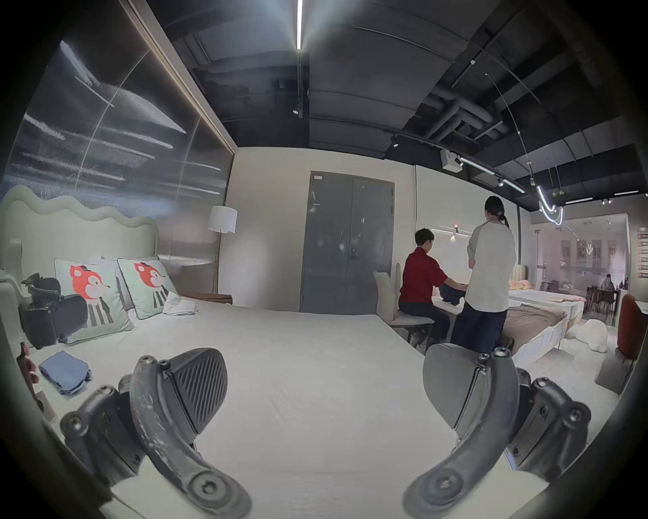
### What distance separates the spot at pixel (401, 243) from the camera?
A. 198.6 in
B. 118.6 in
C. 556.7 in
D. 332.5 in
B.

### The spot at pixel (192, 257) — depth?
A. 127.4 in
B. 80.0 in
B.

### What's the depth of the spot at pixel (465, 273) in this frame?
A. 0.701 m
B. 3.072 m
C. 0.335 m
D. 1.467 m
B.

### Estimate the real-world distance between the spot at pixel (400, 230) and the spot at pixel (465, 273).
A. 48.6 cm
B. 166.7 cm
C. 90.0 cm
B.

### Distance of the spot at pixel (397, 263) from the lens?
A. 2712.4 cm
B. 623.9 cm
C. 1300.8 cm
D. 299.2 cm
D.

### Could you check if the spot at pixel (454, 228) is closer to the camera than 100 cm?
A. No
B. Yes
A.

